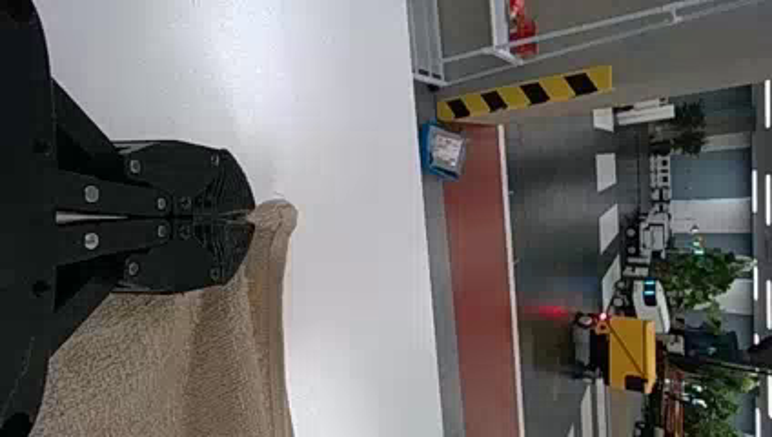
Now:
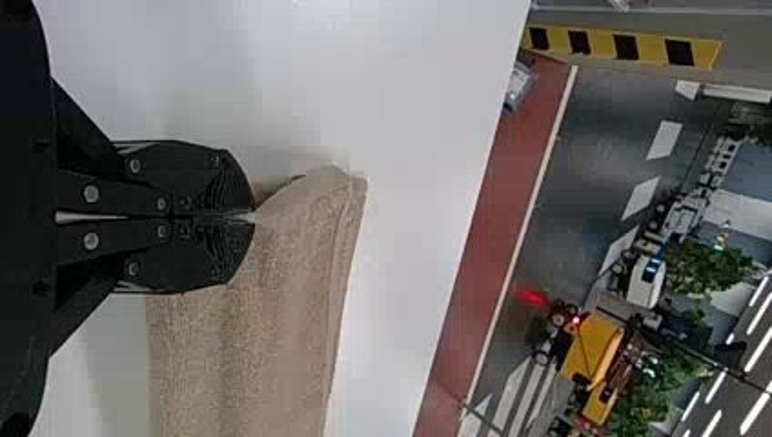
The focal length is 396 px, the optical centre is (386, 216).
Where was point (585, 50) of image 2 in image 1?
[501, 105]
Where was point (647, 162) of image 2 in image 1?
[600, 195]
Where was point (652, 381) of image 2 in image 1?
[707, 412]
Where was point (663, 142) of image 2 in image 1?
[606, 173]
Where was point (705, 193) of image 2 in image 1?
[662, 208]
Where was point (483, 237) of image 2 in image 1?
[475, 308]
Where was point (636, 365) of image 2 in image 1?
[683, 399]
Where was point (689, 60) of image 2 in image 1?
[591, 87]
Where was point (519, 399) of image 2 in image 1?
out of view
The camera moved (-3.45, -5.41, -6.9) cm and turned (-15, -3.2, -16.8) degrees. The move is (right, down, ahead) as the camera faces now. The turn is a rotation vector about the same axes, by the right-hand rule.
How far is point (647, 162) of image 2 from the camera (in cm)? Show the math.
Match in image 1: (600, 195)
Lens distortion: small
With the camera's turn undone = (600, 195) rotated by (15, 3.2, 16.8) degrees = (648, 158)
Parallax in y = 158 − 162 = -4 px, too small to triangulate
Depth ≈ 566.8 cm
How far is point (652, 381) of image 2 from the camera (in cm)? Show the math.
Match in image 1: (707, 412)
Lens distortion: small
With the camera's turn undone = (707, 412) rotated by (15, 3.2, 16.8) degrees = (653, 380)
Parallax in x = 653 − 652 = 1 px, too small to triangulate
Depth ≈ 1062.3 cm
